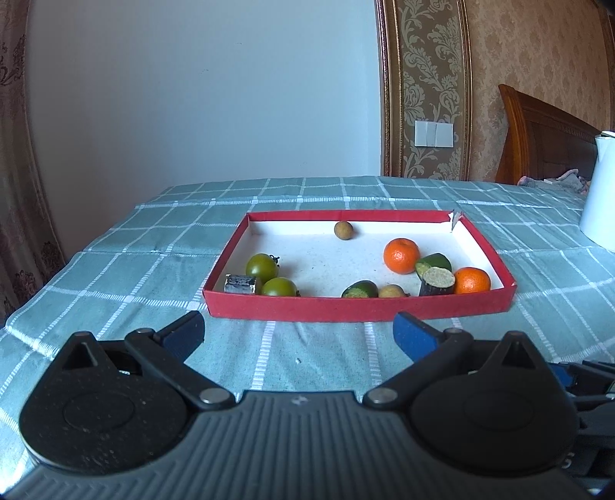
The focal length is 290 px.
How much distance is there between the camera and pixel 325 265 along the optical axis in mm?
337

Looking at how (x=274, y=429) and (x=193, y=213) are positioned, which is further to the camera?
(x=193, y=213)

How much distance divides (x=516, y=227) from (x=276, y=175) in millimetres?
708

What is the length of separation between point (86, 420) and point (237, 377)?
0.176 m

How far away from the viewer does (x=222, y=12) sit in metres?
0.646

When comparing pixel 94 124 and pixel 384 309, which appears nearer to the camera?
pixel 384 309

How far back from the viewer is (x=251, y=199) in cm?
56.4

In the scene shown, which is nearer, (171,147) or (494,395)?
(494,395)

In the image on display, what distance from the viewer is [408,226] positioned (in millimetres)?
396

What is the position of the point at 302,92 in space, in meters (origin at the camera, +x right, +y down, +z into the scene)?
(0.010, -0.467, 0.802)

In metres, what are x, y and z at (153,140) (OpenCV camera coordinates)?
(-0.461, -0.326, 0.785)

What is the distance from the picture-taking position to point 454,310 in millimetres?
236

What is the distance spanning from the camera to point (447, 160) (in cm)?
91.6

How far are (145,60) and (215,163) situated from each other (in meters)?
0.432

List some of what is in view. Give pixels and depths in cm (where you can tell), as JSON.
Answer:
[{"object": "white jug", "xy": [600, 192]}, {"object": "red tray", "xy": [358, 308], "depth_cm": 24.0}, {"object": "curtain", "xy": [23, 192]}, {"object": "wooden headboard", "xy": [546, 142]}]

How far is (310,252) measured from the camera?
36.2cm

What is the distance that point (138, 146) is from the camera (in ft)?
2.563

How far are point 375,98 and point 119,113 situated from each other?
82.3 cm
